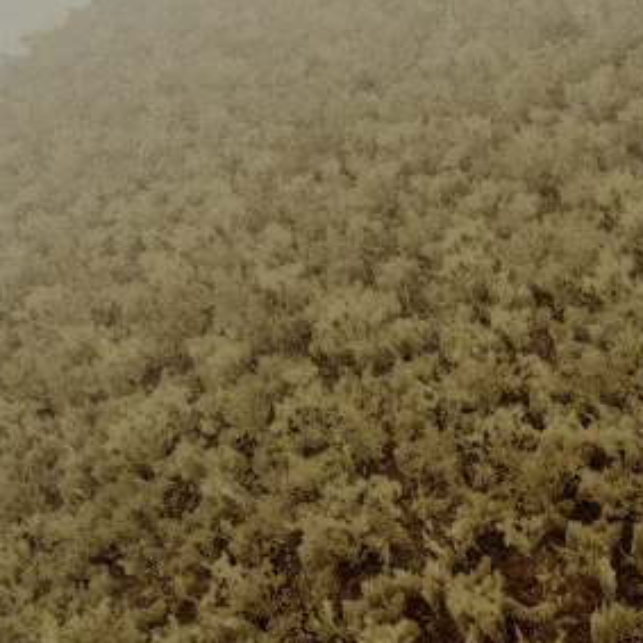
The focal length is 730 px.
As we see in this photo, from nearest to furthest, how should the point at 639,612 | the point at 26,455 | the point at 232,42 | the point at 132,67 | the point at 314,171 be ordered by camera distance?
the point at 639,612
the point at 26,455
the point at 314,171
the point at 232,42
the point at 132,67

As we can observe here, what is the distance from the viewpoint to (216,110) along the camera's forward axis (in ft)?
41.4

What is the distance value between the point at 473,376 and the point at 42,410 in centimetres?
506

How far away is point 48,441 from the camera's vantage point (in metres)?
8.02

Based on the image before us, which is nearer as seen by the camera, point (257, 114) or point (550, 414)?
point (550, 414)

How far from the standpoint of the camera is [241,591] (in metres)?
5.57

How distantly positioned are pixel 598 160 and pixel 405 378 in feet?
13.6

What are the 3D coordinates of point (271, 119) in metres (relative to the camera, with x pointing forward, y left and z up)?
(12.14, 0.76, 3.40)

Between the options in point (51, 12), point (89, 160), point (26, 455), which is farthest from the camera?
point (51, 12)

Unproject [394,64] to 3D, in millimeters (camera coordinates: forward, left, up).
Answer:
(11946, -1259, 4378)

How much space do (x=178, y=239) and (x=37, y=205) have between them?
3.94 meters

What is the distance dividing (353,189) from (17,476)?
16.4 feet

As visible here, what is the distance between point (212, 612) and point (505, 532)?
2348mm

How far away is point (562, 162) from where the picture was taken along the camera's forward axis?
8.03 m

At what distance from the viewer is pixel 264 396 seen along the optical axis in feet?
24.3

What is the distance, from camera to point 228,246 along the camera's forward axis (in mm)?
10000

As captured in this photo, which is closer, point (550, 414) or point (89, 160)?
point (550, 414)

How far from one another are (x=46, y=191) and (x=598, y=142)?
917cm

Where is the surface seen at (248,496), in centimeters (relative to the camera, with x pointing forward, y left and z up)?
(656, 55, -144)

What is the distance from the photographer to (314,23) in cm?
1476

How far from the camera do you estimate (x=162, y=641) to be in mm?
5582

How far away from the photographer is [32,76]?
18.2m

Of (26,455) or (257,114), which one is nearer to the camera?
(26,455)
